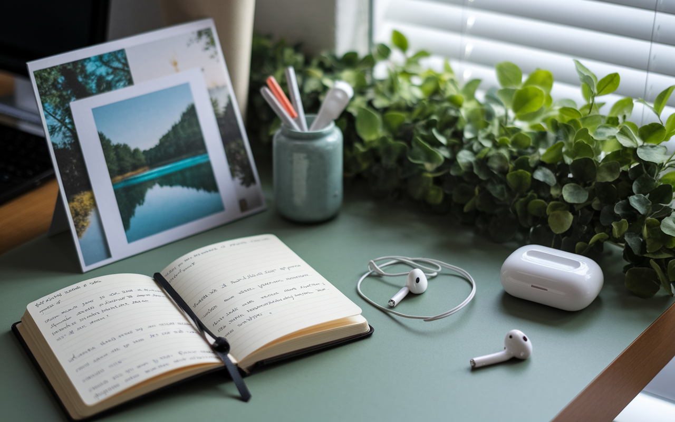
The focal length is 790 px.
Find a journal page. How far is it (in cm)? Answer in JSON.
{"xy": [254, 291], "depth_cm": 47.5}
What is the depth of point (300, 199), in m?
0.566
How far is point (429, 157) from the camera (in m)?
0.564
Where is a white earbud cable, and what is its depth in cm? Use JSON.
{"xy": [416, 264], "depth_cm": 52.6}
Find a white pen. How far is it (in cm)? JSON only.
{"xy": [296, 98], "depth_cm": 56.5}
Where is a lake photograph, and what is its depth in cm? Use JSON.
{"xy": [156, 161], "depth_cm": 55.0}
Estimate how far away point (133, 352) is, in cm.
43.1
